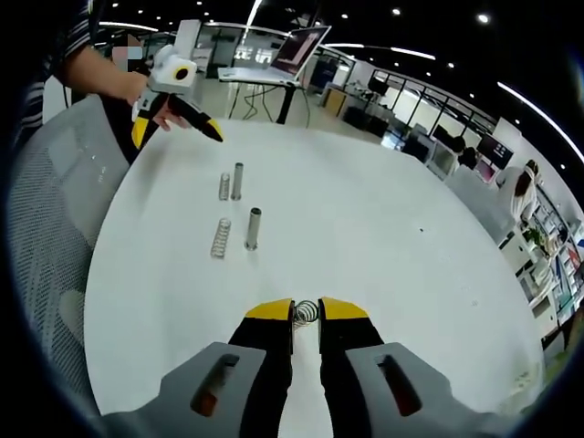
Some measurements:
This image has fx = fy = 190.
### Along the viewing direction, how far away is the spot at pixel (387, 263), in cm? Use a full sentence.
From the lens, the spot at pixel (387, 263) is about 27.1 centimeters away.

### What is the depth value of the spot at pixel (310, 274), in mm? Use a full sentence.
The distance between the lens and the spot at pixel (310, 274) is 222 millimeters.

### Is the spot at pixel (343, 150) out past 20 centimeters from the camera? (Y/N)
Y

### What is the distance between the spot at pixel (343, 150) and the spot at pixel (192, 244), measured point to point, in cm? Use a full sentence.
The spot at pixel (343, 150) and the spot at pixel (192, 244) are 53.0 centimeters apart.

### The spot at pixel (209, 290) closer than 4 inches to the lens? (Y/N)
N

